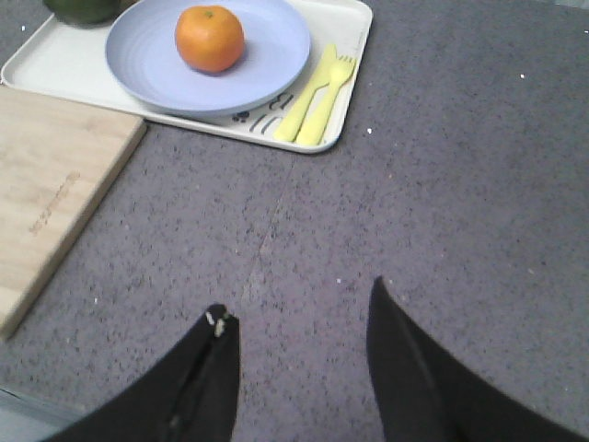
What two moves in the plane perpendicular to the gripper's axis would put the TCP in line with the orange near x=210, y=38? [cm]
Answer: Move 8.9 centimeters to the left and 7.2 centimeters up.
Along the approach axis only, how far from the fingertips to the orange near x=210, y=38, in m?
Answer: The orange near x=210, y=38 is 0.398 meters ahead.
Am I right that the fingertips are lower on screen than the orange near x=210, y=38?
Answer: Yes.
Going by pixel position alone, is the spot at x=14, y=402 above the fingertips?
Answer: No.
